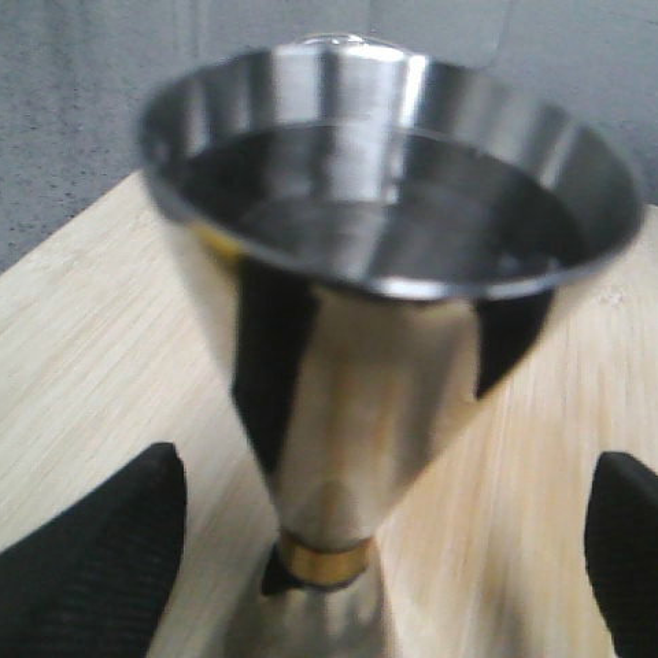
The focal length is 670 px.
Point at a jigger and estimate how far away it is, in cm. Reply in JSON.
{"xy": [387, 215], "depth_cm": 8.3}
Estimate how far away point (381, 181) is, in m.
0.08
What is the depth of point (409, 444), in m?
0.07
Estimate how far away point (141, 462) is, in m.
0.10
